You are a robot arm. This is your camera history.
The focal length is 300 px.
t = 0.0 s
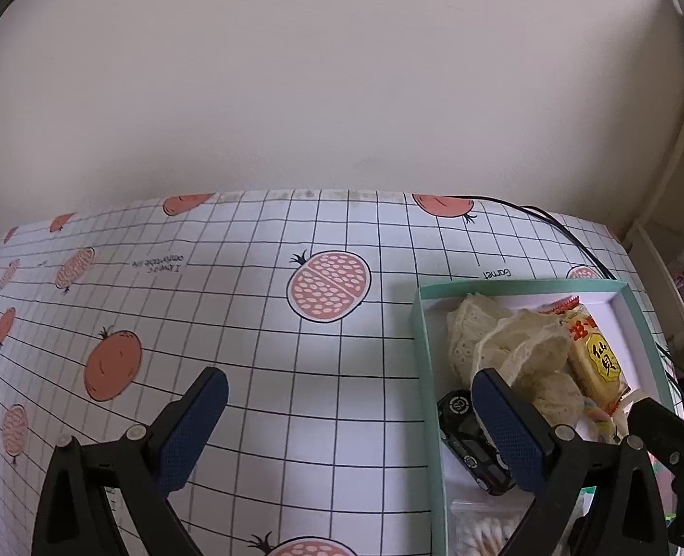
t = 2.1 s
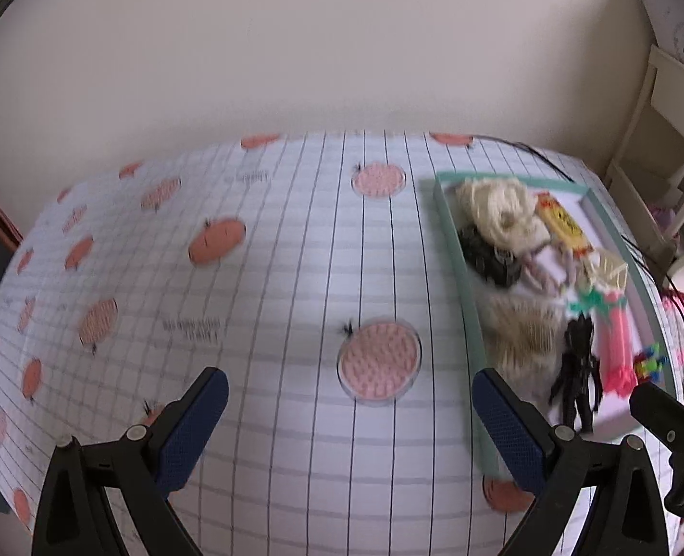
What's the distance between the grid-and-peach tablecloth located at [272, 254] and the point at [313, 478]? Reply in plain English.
About 8.0in apart.
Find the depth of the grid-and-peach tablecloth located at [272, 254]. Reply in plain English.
Estimated at 11.2in.
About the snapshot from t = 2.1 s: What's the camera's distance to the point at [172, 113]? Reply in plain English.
16.1in from the camera.
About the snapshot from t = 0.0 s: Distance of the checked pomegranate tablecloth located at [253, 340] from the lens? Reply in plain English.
Somewhere near 7.8in.
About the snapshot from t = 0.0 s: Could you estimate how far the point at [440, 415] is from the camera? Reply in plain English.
Looks like 5.8in.
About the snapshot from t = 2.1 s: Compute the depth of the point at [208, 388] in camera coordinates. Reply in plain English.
Close to 3.5in.
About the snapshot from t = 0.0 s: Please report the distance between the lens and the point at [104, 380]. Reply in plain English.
Maybe 6.7in.
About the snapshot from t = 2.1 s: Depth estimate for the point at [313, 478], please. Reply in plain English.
The camera is 6.7in from the point at [313, 478].
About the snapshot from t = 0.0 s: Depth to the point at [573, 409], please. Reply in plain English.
Depth: 4.4in.
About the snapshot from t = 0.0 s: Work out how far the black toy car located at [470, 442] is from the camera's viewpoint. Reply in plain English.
Estimated at 5.1in.
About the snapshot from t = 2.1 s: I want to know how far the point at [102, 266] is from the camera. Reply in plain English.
Roughly 12.2in.
